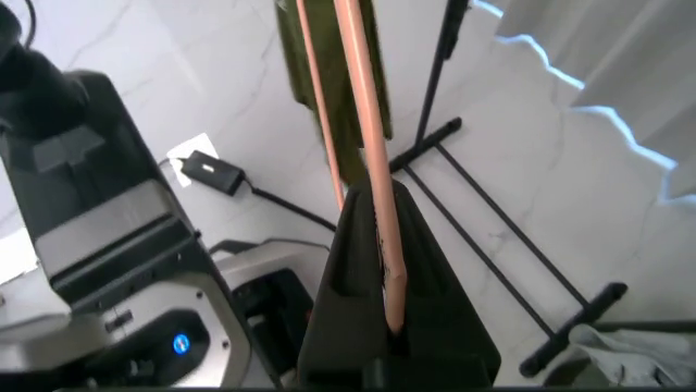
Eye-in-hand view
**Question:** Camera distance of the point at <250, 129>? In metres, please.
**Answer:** roughly 1.31m

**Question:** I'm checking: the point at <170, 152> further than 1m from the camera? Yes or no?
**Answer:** yes

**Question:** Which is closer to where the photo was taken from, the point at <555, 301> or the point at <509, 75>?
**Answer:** the point at <555, 301>

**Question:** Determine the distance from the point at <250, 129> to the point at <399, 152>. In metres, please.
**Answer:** roughly 0.55m

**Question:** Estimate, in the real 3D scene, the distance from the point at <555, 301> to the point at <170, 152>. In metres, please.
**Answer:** roughly 1.37m

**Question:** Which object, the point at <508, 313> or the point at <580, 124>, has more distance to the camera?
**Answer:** the point at <580, 124>

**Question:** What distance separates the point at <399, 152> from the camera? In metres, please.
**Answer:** roughly 1.25m

